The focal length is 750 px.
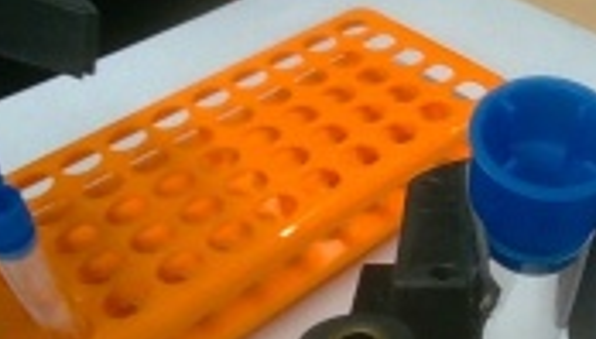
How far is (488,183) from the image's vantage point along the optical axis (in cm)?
7.3

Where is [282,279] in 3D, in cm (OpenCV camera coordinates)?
(-0.5, 4.6, 31.9)

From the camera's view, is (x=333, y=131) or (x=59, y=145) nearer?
(x=333, y=131)

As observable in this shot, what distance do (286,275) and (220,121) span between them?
0.297 feet

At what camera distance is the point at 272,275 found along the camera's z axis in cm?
31.9

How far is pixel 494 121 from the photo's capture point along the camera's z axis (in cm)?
7.7

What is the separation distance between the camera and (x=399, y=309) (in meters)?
0.076

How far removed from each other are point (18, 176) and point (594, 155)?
1.050 ft

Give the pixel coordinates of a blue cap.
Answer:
[542, 179]

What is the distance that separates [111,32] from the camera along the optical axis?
3.973 ft

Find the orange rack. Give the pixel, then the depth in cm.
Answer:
[244, 227], 31.1 cm

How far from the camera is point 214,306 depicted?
292 mm

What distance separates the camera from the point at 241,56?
0.504 meters

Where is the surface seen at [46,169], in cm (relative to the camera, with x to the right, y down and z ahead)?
(-10.9, 0.0, 35.9)

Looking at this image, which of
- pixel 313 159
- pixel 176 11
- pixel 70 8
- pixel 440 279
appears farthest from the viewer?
pixel 176 11

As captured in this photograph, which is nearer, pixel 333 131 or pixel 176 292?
pixel 176 292

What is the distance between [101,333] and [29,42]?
0.103 metres

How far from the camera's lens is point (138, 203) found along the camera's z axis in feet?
1.097
